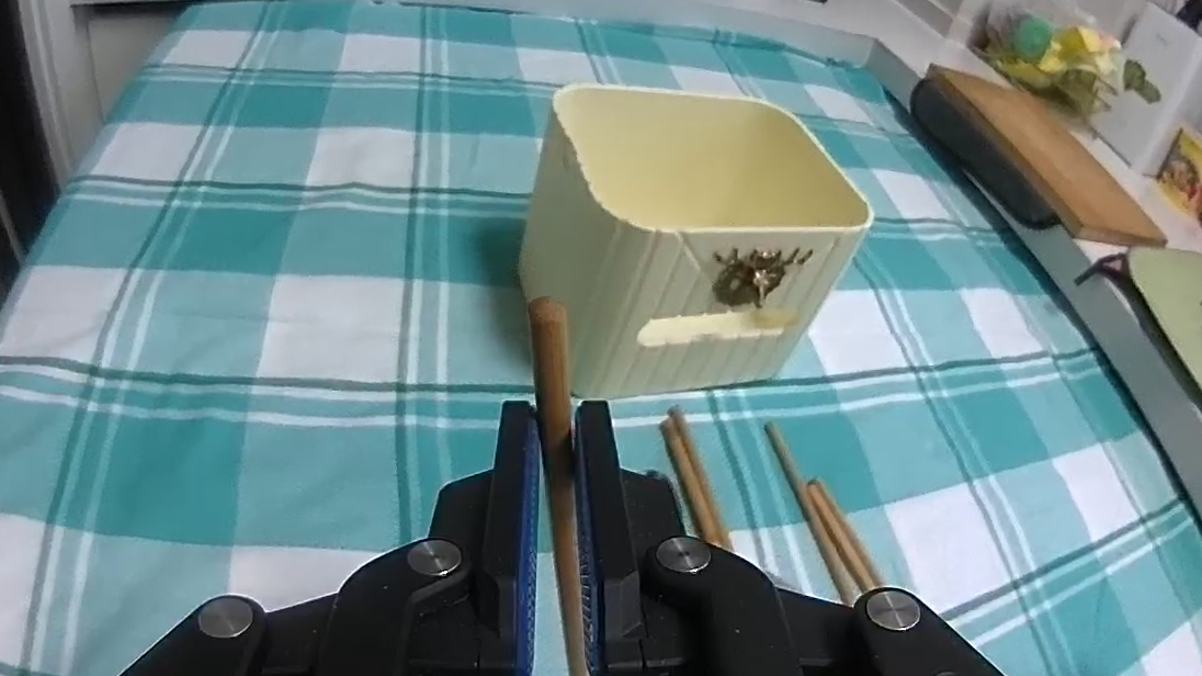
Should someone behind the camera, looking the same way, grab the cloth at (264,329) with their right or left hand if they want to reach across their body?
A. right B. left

A

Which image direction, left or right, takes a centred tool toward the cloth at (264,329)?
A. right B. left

B

